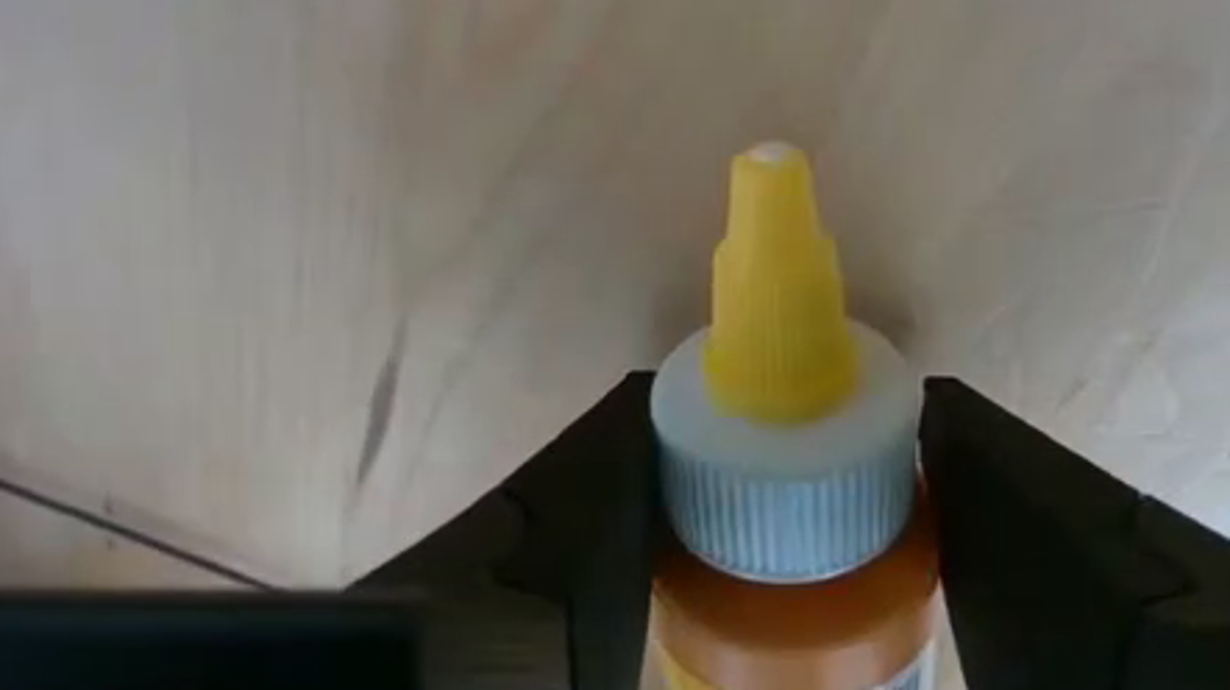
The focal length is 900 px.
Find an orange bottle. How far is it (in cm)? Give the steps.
Location: (800, 568)
Endpoints: (661, 450), (914, 446)
Span in pixels = sqrt((914 - 661)^2 + (450 - 446)^2) = 253 px
Physical span: about 2.5 cm
Distance = focal length * physical span / span in pixels = 900 * 2.5 / 253 = 8.9 cm
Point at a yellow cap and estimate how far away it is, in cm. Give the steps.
Location: (783, 365)
Endpoints: (780, 143), (780, 421)
Span in pixels = 421 - 143 = 278 px
Physical span: about 2.7 cm
Distance = focal length * physical span / span in pixels = 900 * 2.7 / 278 = 8.7 cm
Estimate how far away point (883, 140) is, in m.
0.096
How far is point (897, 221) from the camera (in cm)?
10.1
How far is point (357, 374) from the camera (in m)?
0.116
